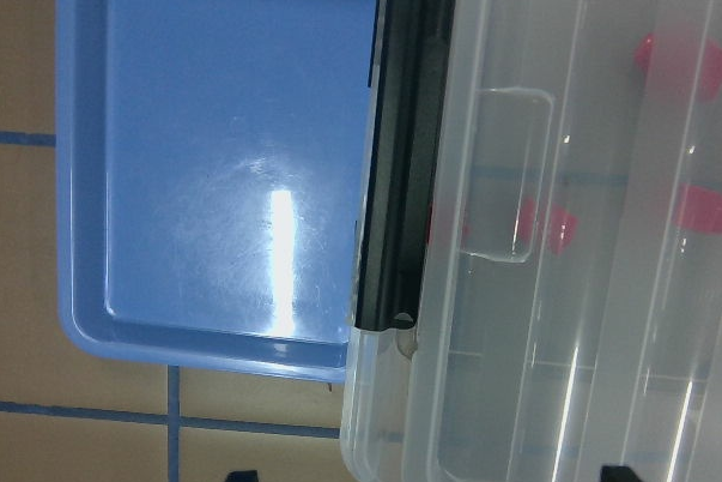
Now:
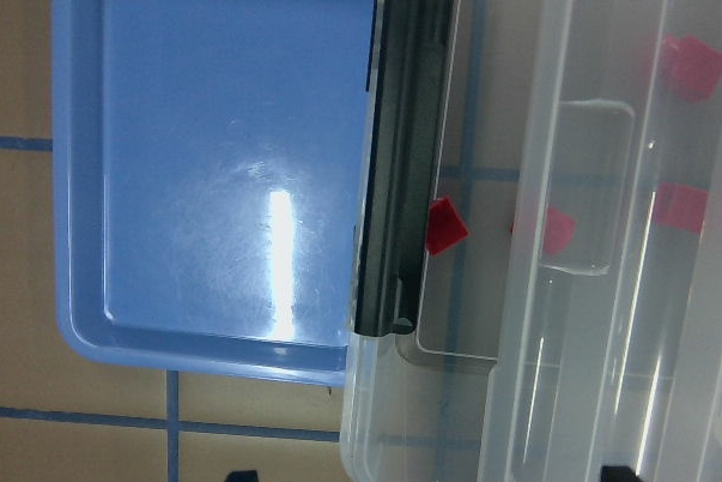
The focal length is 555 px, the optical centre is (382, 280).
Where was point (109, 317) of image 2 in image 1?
[110, 312]
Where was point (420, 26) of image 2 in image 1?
[422, 23]
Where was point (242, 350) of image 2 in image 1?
[243, 346]
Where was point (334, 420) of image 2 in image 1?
[335, 416]
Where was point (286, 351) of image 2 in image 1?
[287, 348]
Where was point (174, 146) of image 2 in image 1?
[176, 143]
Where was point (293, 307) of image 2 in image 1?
[294, 303]
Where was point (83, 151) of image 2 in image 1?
[85, 147]
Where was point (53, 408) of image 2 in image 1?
[54, 403]
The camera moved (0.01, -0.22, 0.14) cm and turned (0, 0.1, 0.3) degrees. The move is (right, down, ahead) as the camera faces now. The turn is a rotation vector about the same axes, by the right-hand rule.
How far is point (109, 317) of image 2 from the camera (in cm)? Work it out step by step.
Match in image 1: (110, 312)
Lens distortion: small
With the camera's turn undone = (110, 312) rotated by (0, -0.1, -0.3) degrees = (109, 313)
Parallax in y = 313 - 317 = -4 px, too small to triangulate
Estimated depth ≈ 46.8 cm
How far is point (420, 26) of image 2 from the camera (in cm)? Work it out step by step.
Match in image 1: (422, 23)
Lens distortion: small
With the camera's turn undone = (422, 23) rotated by (0, -0.1, -0.3) degrees = (420, 23)
Parallax in y = 23 - 26 = -3 px, too small to triangulate
Estimated depth ≈ 25.9 cm
